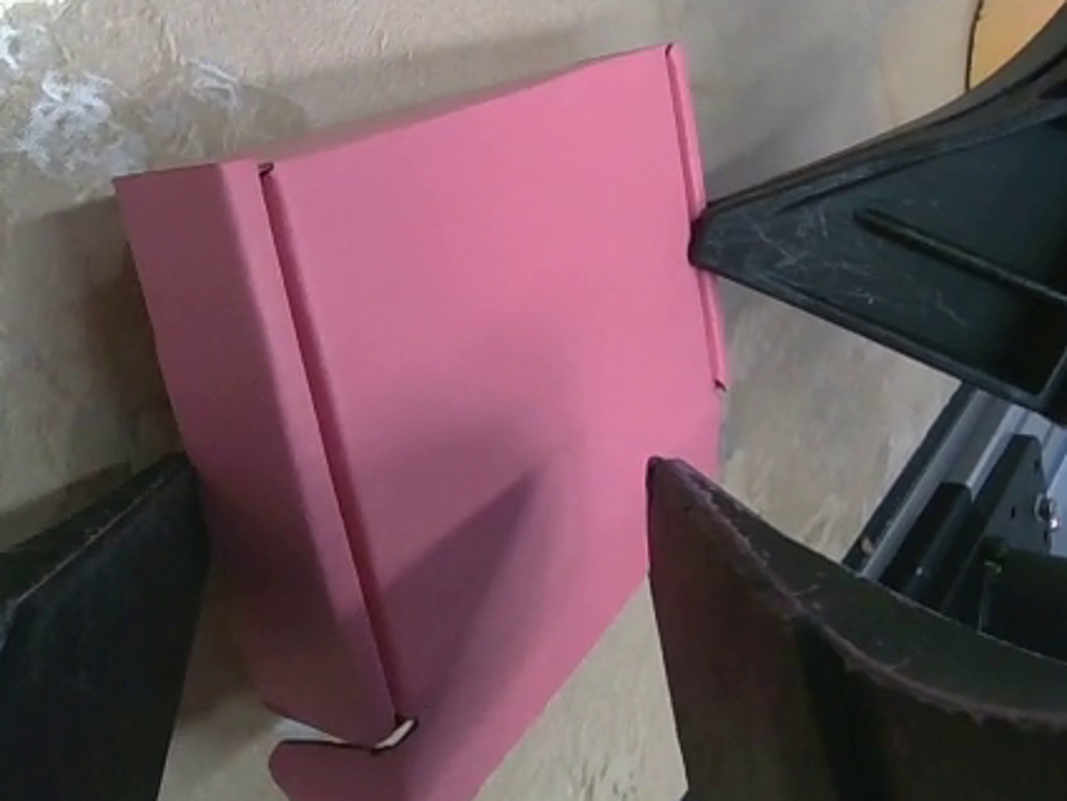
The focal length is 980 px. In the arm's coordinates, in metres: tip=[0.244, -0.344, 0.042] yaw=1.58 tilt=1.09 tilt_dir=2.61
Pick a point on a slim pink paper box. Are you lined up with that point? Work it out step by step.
Slim pink paper box: pixel (440, 325)
Where the gripper would land if lowered vertically: (426, 476)
Offset right in the picture ≈ -0.001 m
Offset up in the picture ≈ 0.023 m
Picture right, in the arm's axes = (cos(yaw), sin(yaw)) = (cos(1.58), sin(1.58)) = (-0.009, 1.000)
Picture up, in the arm's axes = (-sin(yaw), cos(yaw)) = (-1.000, -0.009)
Move = offset right * picture right + offset up * picture up = -0.001 * (-0.009, 1.000) + 0.023 * (-1.000, -0.009) = (-0.023, -0.001) m
Target = tip + move = (0.244, -0.344) + (-0.023, -0.001) = (0.221, -0.345) m
Distance to move = sqrt((-0.023)^2 + (-0.001)^2) = 0.023 m
Lined up (within 0.02 m)? 0.023 >= 0.02, so no
